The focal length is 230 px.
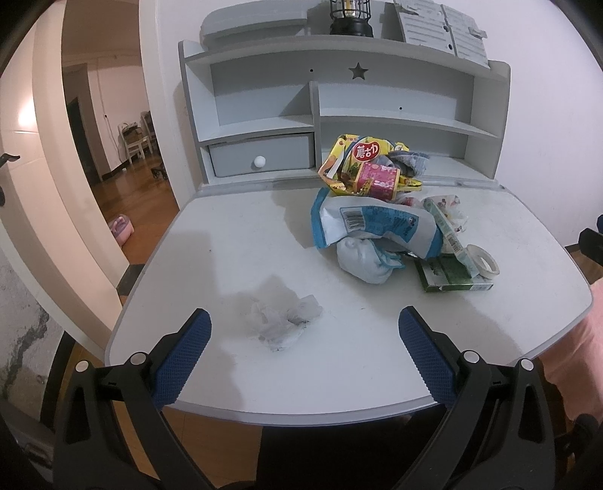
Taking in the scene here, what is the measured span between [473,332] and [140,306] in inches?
14.65

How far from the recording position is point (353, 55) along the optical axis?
1.314ft

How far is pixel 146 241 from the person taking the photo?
1381mm

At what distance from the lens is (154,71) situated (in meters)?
0.393

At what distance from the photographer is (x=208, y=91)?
0.420 meters

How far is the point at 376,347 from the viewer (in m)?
0.182

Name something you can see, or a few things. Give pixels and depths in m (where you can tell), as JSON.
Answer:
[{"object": "drawer", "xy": [261, 154], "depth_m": 0.447}, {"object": "white wad", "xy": [361, 259], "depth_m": 0.224}, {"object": "crumpled white tissue", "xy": [280, 319], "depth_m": 0.208}, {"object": "open doorway", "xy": [112, 150], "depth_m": 2.801}, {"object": "yellow snack bag", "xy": [361, 161]}, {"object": "tape ring", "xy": [482, 259]}]

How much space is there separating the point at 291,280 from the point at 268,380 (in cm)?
11.3

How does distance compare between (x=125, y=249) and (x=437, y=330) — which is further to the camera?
(x=125, y=249)

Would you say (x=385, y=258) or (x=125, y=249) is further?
(x=125, y=249)

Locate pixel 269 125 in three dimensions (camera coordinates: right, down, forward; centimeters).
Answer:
(-6.8, -25.0, 43.8)

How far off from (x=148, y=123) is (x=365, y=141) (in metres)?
4.848

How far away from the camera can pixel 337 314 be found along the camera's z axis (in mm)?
213

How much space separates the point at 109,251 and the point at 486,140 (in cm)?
175.4

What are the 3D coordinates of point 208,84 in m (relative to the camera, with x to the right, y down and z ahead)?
(-0.219, -0.375, 0.415)

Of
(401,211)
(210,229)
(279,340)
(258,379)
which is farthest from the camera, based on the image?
(210,229)

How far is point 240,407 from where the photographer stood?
0.147 metres

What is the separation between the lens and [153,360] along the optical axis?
0.202 feet
